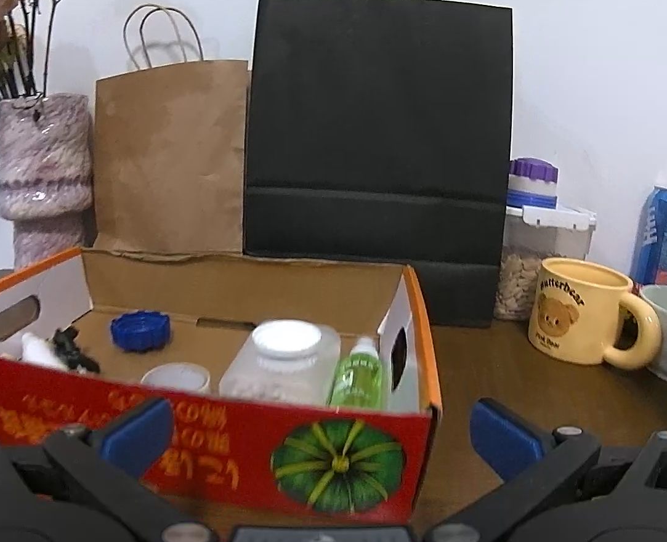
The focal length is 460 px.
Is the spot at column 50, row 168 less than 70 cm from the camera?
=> yes
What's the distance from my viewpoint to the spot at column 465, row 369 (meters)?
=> 0.36 m
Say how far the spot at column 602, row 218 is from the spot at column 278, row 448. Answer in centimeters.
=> 54 cm
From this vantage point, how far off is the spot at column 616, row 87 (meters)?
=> 0.49 m
